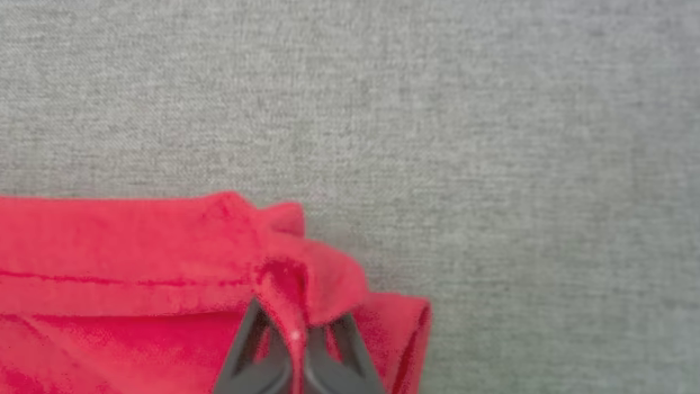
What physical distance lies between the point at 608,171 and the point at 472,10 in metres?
0.055

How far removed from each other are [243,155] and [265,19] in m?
0.041

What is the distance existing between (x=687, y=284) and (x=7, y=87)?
18.7cm

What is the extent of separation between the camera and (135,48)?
156mm

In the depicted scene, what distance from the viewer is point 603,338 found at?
5.15 inches

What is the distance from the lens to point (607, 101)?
0.483 ft

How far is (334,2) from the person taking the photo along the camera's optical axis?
159 millimetres

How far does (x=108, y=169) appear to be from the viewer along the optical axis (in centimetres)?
14.5

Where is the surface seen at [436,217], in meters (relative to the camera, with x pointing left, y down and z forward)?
(-0.021, 0.005, 0.139)

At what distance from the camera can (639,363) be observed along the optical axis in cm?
12.9

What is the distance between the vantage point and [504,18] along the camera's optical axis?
156mm

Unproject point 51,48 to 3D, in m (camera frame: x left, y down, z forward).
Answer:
(0.088, -0.044, 0.158)

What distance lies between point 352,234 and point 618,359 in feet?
0.222

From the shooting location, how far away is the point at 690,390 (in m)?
0.128

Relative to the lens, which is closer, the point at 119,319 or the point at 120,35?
the point at 119,319

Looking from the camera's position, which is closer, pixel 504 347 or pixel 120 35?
pixel 504 347

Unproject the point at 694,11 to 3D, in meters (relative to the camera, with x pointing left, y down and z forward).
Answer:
(-0.088, -0.047, 0.155)

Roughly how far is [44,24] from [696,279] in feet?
0.615

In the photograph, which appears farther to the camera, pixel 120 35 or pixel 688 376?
pixel 120 35

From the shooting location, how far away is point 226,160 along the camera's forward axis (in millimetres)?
145

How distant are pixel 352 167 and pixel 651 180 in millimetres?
72
